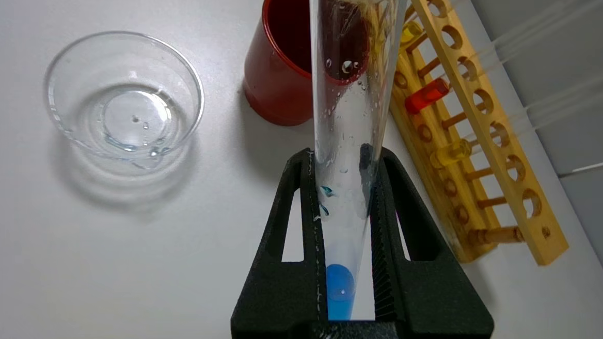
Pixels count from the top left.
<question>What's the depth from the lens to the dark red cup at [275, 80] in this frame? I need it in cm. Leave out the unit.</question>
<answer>22.5</answer>
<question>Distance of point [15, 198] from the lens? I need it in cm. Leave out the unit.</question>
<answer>20.9</answer>
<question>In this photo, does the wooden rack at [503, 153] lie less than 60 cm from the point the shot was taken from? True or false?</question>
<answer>true</answer>
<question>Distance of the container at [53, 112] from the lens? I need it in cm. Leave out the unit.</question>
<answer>19.7</answer>
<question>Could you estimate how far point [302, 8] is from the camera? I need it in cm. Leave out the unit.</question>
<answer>23.9</answer>
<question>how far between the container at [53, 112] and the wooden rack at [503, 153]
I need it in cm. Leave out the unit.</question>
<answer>30.7</answer>
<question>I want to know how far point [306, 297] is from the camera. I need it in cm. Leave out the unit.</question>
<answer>8.2</answer>
